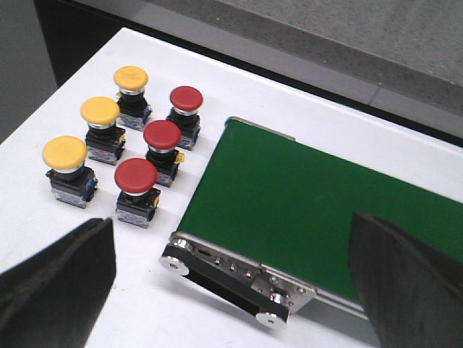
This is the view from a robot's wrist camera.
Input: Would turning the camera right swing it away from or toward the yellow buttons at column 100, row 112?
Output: Away from.
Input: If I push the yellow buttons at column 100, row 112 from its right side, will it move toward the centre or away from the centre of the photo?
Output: Away from the centre.
